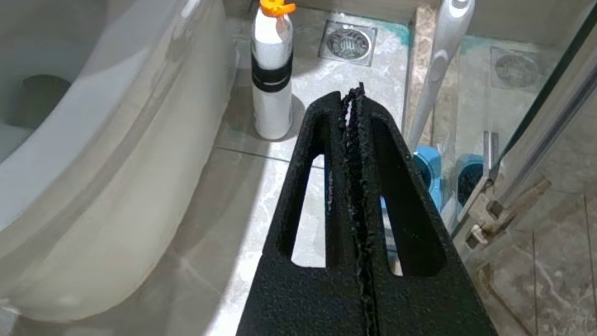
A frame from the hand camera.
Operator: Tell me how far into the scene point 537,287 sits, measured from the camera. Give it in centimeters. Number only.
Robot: 71.2
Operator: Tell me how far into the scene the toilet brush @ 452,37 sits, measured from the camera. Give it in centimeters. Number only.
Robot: 44.5
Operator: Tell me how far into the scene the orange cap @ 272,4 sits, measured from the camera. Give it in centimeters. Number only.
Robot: 62.0
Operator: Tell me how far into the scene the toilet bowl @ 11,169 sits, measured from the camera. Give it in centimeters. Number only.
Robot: 36.3
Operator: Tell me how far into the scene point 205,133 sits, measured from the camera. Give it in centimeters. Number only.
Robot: 77.4
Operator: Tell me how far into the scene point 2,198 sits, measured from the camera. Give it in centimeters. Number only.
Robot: 35.1
